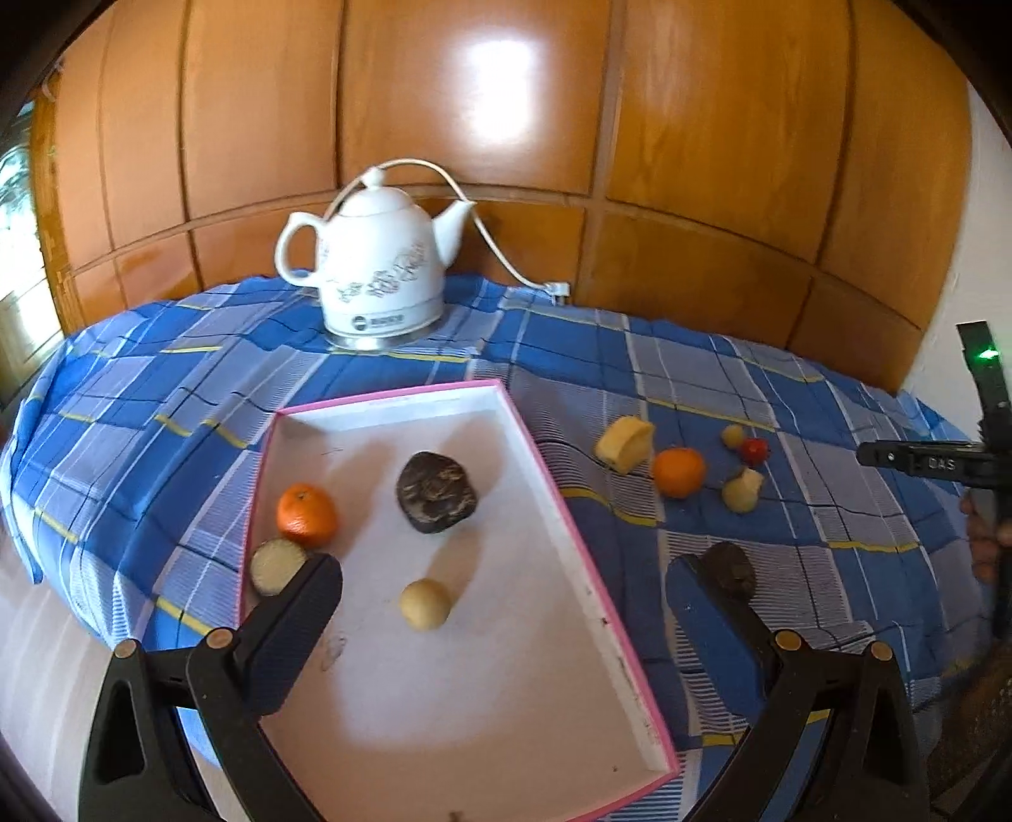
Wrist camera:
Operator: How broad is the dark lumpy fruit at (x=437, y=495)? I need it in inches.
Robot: 1.8 in
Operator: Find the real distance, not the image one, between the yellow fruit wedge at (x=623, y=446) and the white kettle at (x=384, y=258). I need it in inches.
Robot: 11.4 in
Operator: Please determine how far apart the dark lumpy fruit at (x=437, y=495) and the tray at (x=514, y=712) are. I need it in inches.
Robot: 5.1 in
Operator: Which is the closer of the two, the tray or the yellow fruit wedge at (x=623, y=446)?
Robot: the tray
